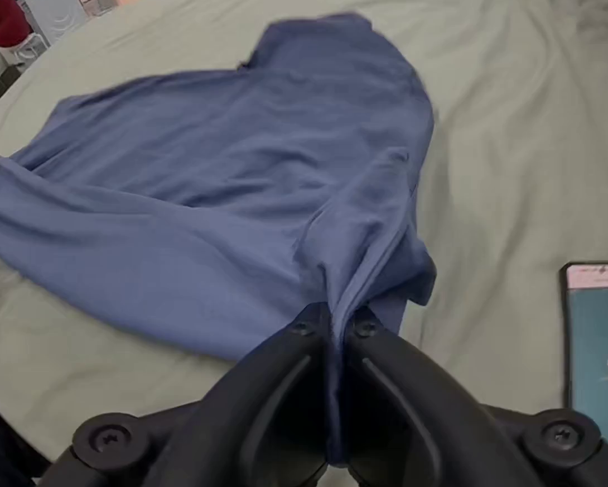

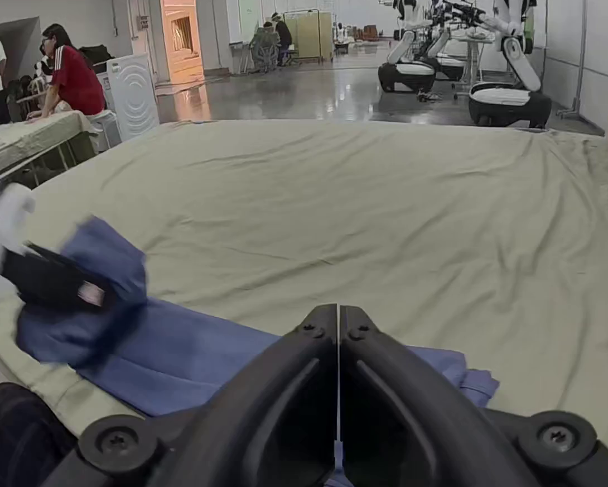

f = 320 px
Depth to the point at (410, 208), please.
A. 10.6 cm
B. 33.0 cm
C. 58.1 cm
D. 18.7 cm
C. 58.1 cm
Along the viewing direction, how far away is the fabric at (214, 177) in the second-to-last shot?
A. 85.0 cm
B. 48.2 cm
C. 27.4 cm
C. 27.4 cm
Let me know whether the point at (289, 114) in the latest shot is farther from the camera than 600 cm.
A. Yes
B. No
B. No
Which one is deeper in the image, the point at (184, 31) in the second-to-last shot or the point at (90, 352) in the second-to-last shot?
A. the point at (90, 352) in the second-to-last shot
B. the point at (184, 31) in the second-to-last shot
B. the point at (184, 31) in the second-to-last shot
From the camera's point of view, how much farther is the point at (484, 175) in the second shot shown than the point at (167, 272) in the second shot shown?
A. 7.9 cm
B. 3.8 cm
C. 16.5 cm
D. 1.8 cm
C. 16.5 cm
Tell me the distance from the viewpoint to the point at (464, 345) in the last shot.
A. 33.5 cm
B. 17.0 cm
A. 33.5 cm
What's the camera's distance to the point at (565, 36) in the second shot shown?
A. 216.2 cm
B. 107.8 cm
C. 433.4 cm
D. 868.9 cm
A. 216.2 cm
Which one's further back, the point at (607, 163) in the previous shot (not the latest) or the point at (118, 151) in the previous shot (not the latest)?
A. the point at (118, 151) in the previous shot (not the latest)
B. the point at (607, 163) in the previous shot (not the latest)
A. the point at (118, 151) in the previous shot (not the latest)
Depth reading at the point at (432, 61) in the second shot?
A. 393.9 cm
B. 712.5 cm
A. 393.9 cm
